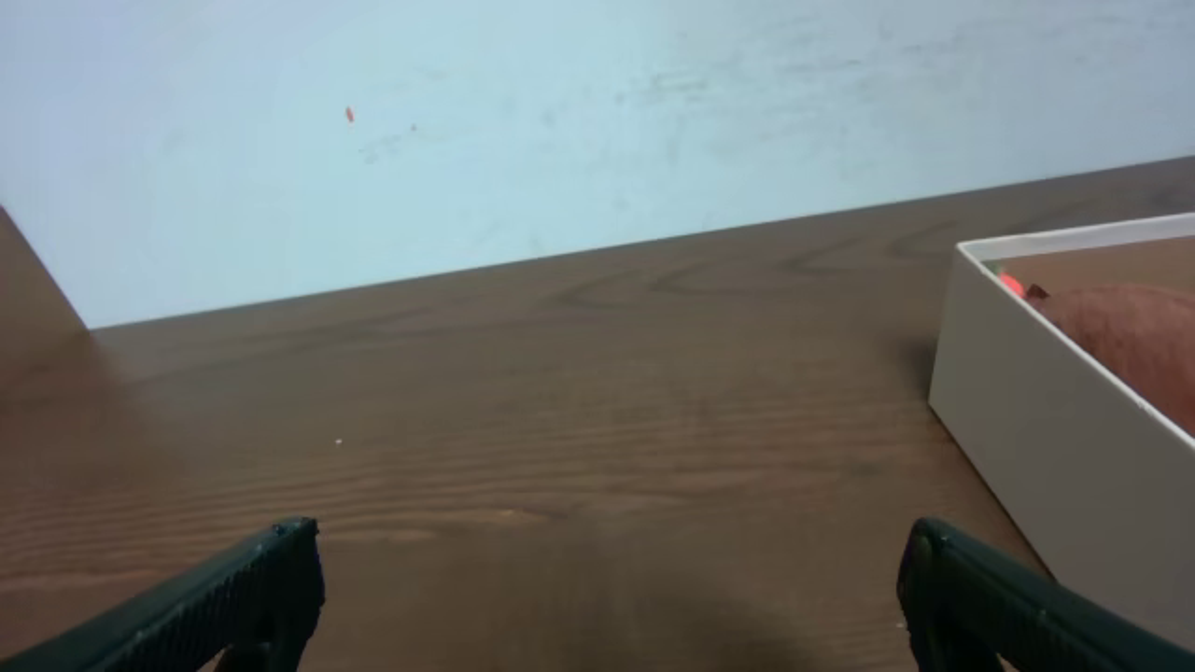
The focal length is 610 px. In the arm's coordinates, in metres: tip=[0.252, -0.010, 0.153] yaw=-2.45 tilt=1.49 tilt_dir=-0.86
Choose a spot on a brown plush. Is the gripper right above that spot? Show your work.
Brown plush: at (1126, 320)
Going straight down, the gripper lands: below the image
Error right in the image ≈ 0.209 m
Error up in the image ≈ 0.154 m
Image right, in the arm's axes = (cos(yaw), sin(yaw)) = (cos(-2.45), sin(-2.45)) = (-0.770, -0.638)
Image up, in the arm's axes = (-sin(yaw), cos(yaw)) = (0.638, -0.770)
Move = error right × image right + error up × image up = 0.209 × (-0.770, -0.638) + 0.154 × (0.638, -0.770) = (-0.063, -0.252) m
New position = tip + move = (0.252, -0.010) + (-0.063, -0.252) = (0.189, -0.262) m
Length of the move = √((-0.063)² + (-0.252)²) = 0.260 m
Lined up (within 0.02 m)? 0.260 ≥ 0.02, so no
